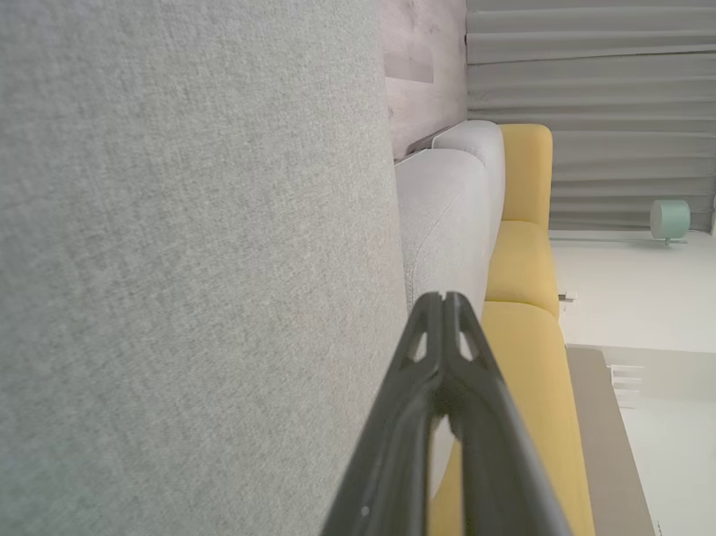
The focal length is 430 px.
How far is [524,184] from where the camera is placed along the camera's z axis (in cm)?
261.2

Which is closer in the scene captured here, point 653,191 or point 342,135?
point 342,135

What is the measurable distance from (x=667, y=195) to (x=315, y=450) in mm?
3902

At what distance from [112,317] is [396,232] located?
281mm

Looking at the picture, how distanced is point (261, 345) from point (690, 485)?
184.6 centimetres

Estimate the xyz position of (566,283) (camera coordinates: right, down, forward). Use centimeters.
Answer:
(127.9, 9.9, 245.4)

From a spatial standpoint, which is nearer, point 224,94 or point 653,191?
point 224,94

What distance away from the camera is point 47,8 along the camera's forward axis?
0.11 m

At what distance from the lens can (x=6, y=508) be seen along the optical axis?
0.11m

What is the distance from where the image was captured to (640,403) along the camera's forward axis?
5.772 ft

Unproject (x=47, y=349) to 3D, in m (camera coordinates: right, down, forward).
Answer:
(-0.074, 0.020, 0.115)

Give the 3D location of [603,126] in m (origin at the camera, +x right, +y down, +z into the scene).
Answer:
(1.931, -1.132, 3.095)

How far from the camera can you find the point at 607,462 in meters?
1.24

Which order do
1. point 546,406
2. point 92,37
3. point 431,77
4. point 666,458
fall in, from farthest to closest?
1. point 431,77
2. point 666,458
3. point 546,406
4. point 92,37

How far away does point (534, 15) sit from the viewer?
9.880 ft

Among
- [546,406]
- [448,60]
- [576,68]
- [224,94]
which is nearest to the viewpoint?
[224,94]

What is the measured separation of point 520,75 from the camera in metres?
3.19

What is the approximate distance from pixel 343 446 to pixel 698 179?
3.94 meters

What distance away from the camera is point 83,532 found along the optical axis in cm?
12.3

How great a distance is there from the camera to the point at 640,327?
74.53 inches

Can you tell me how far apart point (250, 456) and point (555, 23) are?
3716mm

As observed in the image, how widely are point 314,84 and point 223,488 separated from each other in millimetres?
190

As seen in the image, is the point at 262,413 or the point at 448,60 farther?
the point at 448,60
